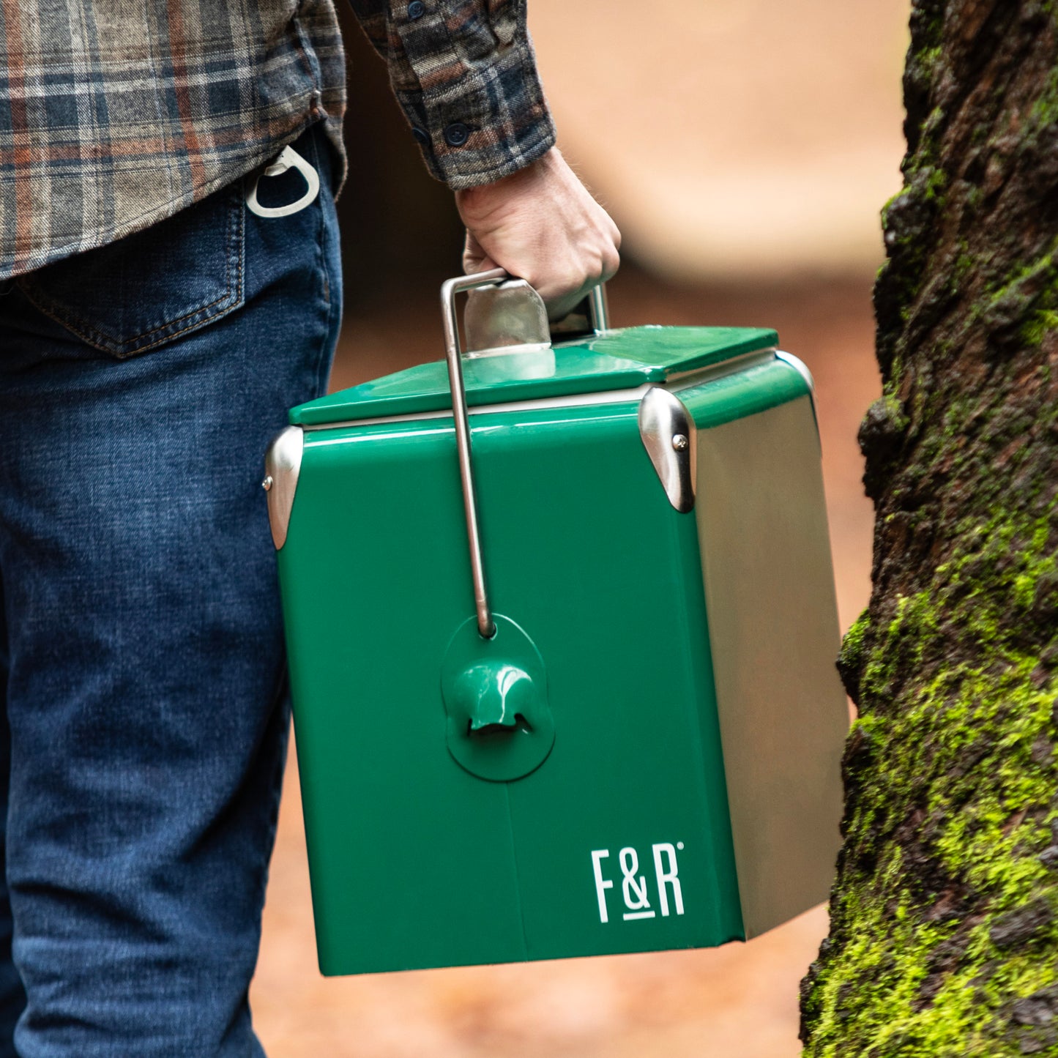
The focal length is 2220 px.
How far back from the lens is the jeans pocket near (150, 280)? [m] about 1.51 m
What depth does the camera see the green metal cooler near (562, 642) at? [m] about 1.43 m
What distance is the chrome corner cap near (670, 444) from the camera at? [m] about 1.39 m
If I drew a straight line from the cooler lid near (539, 373) to the green metal cooler near (562, 642), how long would it be? [m] about 0.18 m
Is it more than 1 m from the camera to the cooler lid near (539, 373)? yes
I want to know how far the point at (408, 490) is from the camera. [m] about 1.45 m
What is the Euclidean distance between the jeans pocket near (150, 280) and the chrome corner cap near (670, 444)? [m] about 0.38 m
